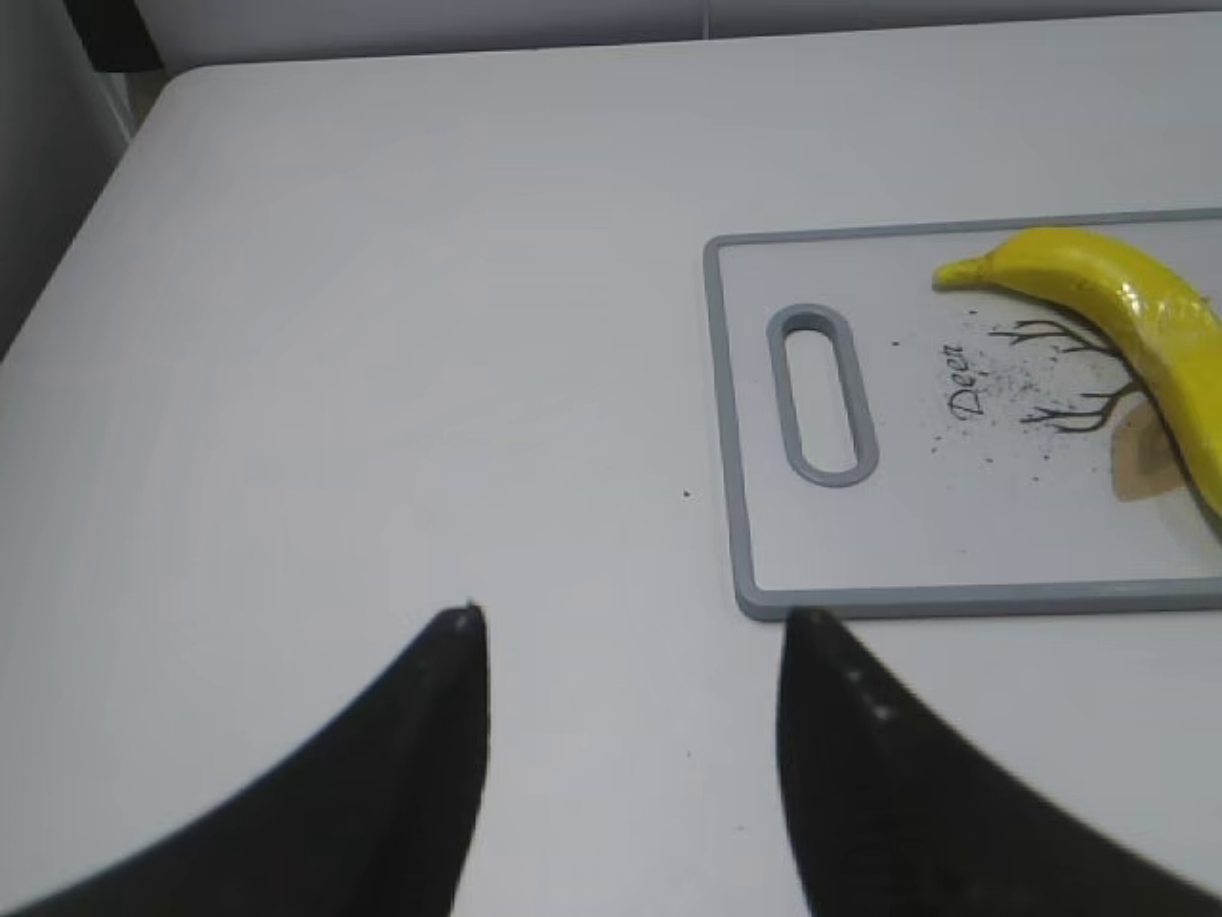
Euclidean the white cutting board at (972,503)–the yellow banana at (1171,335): 0.12 metres
